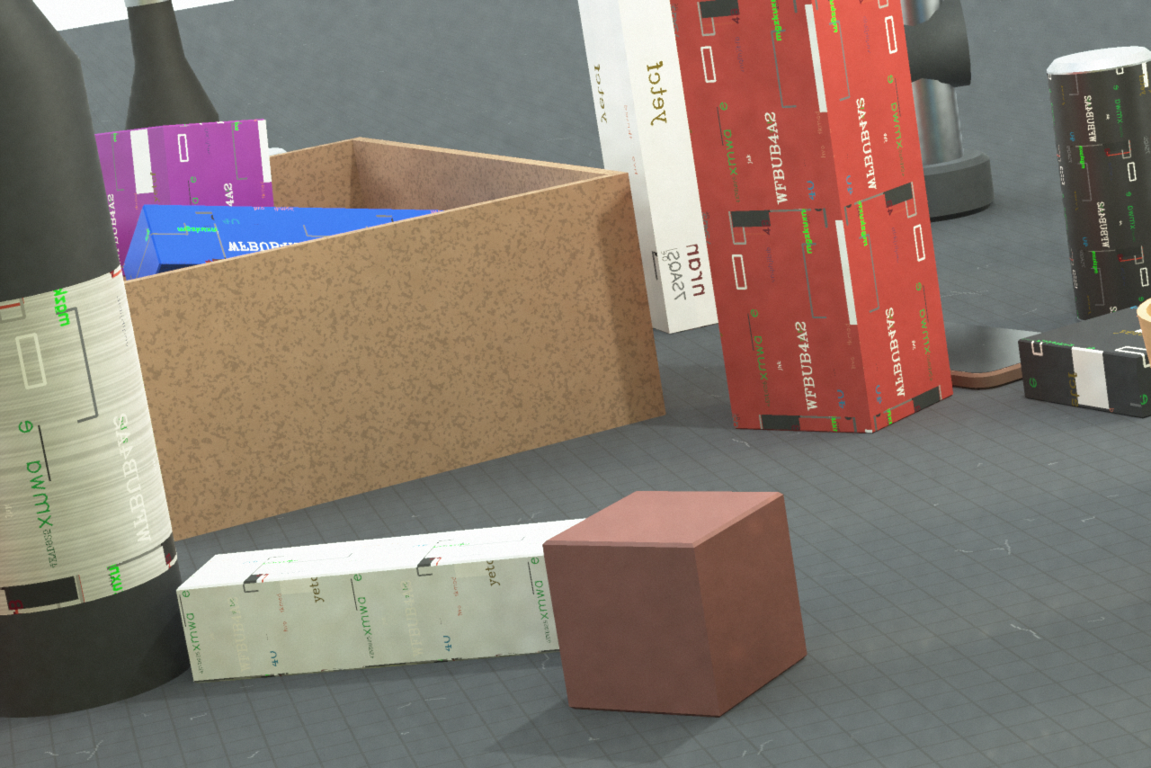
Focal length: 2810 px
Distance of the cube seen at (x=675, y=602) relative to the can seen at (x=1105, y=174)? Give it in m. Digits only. 0.54
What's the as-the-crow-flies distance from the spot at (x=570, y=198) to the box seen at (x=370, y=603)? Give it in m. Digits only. 0.36
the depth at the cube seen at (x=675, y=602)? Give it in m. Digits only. 0.91
